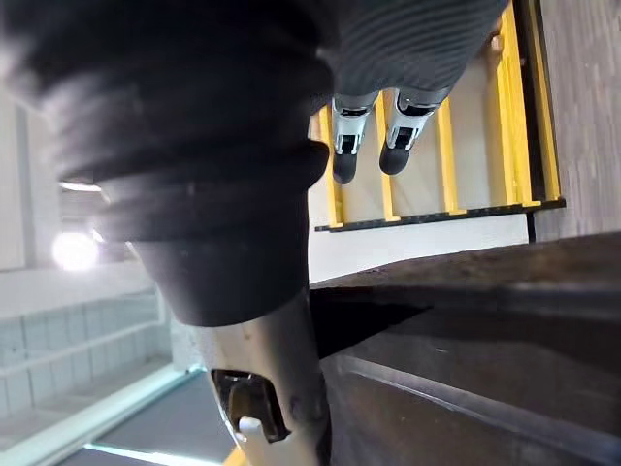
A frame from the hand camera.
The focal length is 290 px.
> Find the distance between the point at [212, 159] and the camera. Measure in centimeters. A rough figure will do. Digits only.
5
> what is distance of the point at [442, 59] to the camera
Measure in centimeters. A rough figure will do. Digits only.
8
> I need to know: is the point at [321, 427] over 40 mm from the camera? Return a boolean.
true
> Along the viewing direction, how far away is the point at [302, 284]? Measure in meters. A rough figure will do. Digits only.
0.06
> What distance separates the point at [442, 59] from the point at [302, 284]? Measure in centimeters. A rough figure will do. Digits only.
7
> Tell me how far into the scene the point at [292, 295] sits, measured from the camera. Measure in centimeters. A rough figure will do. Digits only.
6
